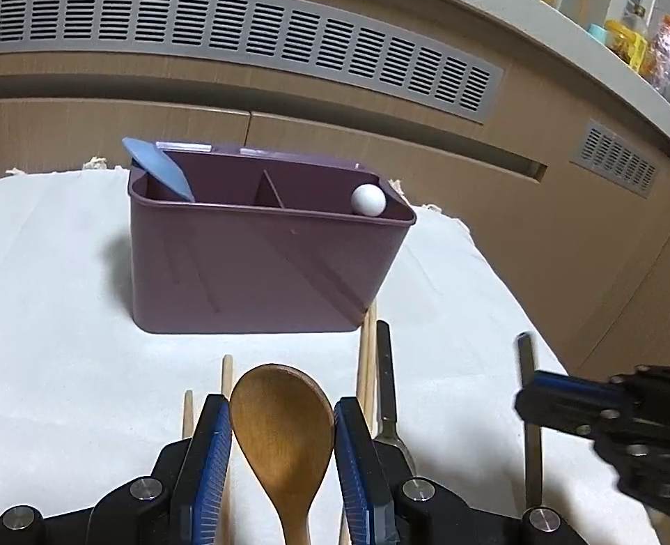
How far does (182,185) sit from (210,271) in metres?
0.058

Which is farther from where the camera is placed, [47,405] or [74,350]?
[74,350]

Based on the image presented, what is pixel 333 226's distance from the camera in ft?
0.863

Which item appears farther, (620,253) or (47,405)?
(620,253)

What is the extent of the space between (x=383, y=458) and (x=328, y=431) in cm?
2.4

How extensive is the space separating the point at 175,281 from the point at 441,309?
253 mm

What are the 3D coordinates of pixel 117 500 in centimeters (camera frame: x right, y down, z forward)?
(-4.0, 4.3, 6.5)

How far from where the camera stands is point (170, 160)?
10.03 inches

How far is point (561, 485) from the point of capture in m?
0.268

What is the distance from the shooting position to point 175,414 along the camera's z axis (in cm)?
22.8

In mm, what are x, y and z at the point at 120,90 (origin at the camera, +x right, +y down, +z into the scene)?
(-215, -192, 374)

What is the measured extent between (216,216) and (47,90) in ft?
0.985

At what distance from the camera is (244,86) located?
0.407 meters

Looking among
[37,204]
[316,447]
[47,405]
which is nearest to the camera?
[316,447]

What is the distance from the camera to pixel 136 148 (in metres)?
0.234

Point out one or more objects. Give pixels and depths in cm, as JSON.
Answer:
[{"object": "purple divided utensil box", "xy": [258, 262], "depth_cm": 26.1}, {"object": "white table", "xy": [0, 394], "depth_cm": 18.9}, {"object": "wooden spoon", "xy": [283, 450], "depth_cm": 10.8}, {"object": "blue utensil", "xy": [160, 168], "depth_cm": 24.3}]

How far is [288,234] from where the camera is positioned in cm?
25.6

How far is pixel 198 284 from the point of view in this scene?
0.257 m
